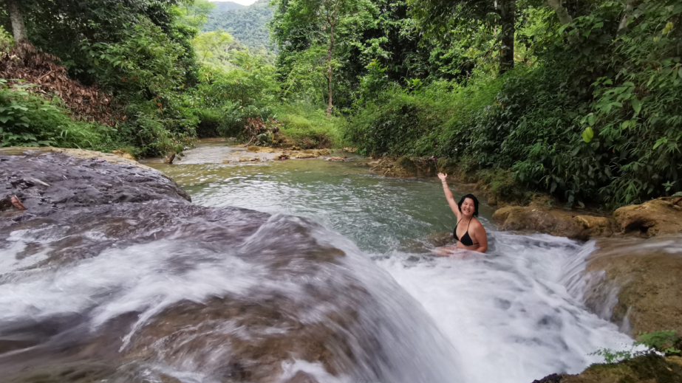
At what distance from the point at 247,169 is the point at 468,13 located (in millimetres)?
7343

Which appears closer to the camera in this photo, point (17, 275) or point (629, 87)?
point (17, 275)

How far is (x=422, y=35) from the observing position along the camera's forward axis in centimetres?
1000

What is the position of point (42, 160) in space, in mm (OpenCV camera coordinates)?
(-4586, -472, 5345)

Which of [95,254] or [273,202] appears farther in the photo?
[273,202]

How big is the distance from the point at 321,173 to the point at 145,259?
7.25 m

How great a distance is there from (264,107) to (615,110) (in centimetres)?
1493

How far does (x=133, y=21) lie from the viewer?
449 inches

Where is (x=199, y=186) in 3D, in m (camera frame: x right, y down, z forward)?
(-3.34, -0.11, 8.20)

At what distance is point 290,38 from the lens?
22338 mm

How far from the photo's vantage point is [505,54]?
8684 millimetres

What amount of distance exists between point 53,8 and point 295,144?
9210 mm

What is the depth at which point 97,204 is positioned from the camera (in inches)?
178

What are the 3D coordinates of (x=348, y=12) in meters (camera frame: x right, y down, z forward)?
(0.40, -9.48, 18.59)

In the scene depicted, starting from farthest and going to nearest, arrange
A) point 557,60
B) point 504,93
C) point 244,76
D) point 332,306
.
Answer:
point 244,76 > point 504,93 > point 557,60 > point 332,306

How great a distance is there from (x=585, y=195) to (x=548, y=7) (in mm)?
3895

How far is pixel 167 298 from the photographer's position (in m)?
2.32

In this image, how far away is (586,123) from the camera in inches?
211

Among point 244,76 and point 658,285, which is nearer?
point 658,285

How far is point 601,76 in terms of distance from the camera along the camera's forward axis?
559cm

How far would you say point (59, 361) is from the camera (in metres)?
1.69

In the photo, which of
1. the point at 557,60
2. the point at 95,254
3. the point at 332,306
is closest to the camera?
the point at 332,306

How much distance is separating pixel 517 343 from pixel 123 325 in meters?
2.86
